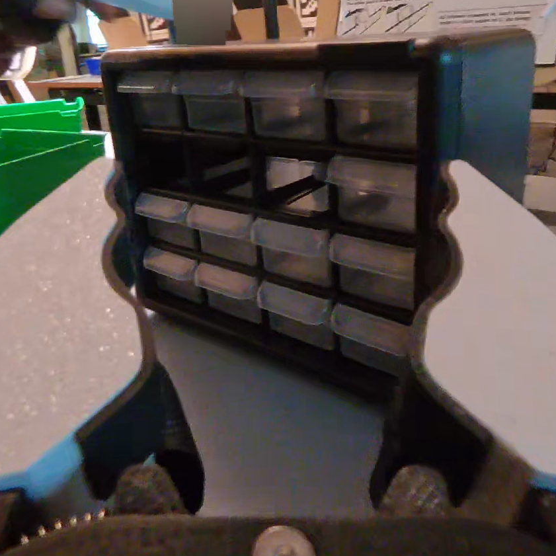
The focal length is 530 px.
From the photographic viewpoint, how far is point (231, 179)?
368 mm

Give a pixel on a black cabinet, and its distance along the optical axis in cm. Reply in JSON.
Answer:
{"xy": [438, 95], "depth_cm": 23.1}

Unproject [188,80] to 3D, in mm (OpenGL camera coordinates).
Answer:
(-57, 130, -330)

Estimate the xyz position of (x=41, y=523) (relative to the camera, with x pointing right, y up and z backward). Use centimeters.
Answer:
(-2.8, -2.8, -6.9)

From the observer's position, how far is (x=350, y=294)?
1.082 ft

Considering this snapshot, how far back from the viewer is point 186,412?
0.351 metres

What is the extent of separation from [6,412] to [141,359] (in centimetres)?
1.7

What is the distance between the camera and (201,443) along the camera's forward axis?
1.075ft

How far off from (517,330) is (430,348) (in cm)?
1.4

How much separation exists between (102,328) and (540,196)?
69.6 cm

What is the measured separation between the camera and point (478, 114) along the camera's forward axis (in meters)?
0.268

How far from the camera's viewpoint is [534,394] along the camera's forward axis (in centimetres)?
7.3

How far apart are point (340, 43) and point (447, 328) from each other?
0.683 feet

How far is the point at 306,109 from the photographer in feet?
0.956

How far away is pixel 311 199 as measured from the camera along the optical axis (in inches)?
12.86
